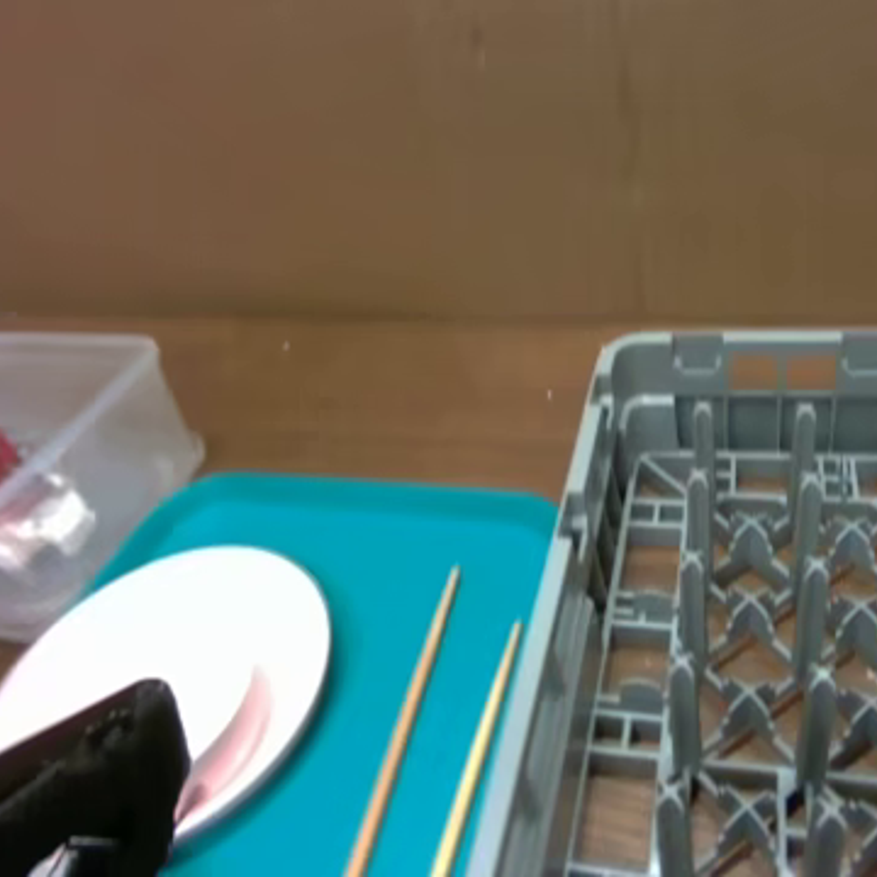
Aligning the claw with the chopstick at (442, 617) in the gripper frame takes 6.6 cm to the left and 20.7 cm down.
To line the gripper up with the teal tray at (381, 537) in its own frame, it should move 11.5 cm to the left and 20.0 cm down.
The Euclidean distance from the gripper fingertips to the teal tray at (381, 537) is 43.0 cm.
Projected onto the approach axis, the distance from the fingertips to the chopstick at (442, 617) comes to 29.1 cm.
